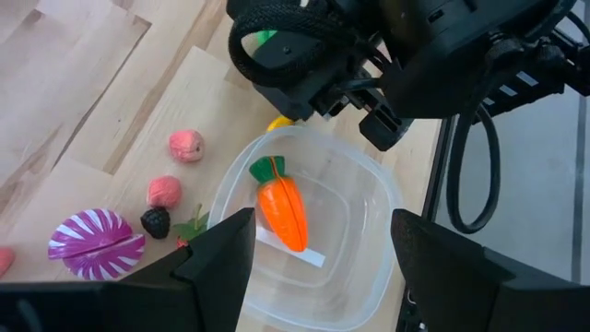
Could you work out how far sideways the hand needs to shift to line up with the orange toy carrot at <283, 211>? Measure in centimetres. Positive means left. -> +2.3
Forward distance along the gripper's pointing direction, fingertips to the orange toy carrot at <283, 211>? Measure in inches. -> 5.5
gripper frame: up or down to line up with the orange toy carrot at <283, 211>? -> down
